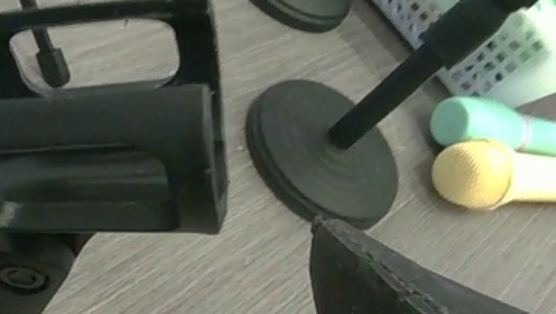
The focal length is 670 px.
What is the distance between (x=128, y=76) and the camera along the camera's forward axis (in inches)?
15.60

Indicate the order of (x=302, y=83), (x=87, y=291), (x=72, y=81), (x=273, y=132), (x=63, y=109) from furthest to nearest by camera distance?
(x=302, y=83) → (x=273, y=132) → (x=72, y=81) → (x=87, y=291) → (x=63, y=109)

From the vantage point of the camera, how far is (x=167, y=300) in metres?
0.328

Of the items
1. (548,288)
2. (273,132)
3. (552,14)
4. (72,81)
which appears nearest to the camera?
(72,81)

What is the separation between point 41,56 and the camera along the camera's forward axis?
34.8cm

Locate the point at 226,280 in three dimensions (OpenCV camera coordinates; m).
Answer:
(-0.028, 0.065, 0.356)

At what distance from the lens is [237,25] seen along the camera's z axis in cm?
48.5

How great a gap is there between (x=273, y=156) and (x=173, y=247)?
94 millimetres

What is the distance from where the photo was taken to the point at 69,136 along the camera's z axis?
3.67 inches

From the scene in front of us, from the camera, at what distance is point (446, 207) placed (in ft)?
1.641

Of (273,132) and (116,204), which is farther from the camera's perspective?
(273,132)

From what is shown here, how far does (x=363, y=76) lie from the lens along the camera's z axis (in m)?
0.536

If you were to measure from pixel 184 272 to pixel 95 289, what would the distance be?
0.167 ft

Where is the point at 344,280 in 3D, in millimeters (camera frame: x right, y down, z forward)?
(12, 23, 132)

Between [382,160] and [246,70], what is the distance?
107 millimetres

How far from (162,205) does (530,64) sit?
46.5 centimetres

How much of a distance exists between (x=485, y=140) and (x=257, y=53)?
165mm

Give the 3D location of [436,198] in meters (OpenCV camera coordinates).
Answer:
(0.107, 0.029, 0.500)

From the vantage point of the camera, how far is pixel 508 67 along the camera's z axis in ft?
1.754

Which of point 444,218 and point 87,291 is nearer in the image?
point 87,291

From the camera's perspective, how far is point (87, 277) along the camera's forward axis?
310mm

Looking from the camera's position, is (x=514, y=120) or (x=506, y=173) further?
(x=514, y=120)
